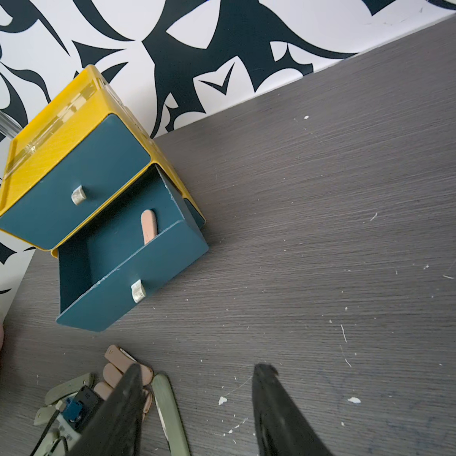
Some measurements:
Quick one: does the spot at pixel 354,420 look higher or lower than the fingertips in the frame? lower
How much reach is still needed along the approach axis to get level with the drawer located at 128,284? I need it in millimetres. 174 mm
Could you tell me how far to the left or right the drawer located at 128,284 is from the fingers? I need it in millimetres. left by 90 mm
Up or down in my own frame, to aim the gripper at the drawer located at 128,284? down
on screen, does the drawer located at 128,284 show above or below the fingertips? above
